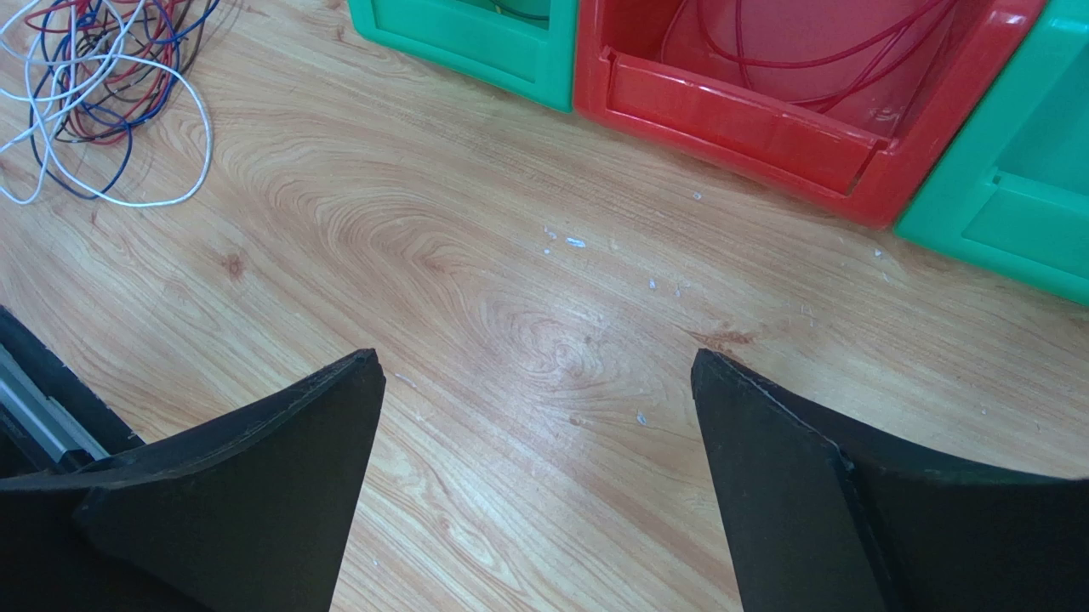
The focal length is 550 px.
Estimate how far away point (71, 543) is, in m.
0.05
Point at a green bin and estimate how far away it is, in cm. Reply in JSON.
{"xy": [996, 213], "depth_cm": 15.3}
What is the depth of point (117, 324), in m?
0.33
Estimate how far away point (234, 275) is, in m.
0.30
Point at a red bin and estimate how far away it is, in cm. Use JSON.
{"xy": [814, 92], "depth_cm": 21.1}
